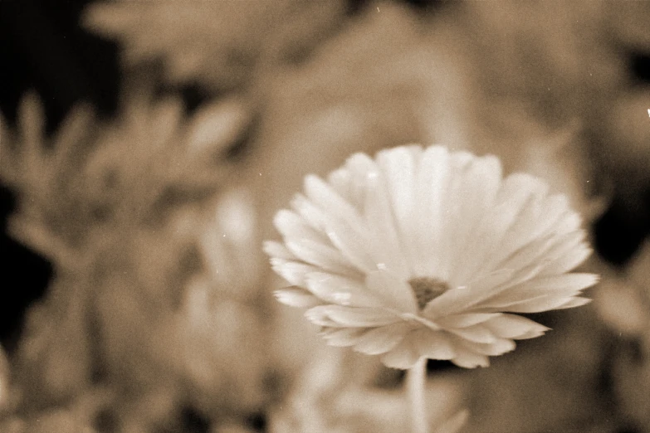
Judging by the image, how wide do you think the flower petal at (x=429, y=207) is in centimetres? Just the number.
0.5
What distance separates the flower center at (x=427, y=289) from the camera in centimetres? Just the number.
17.6
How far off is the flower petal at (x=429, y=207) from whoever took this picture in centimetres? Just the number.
18.2
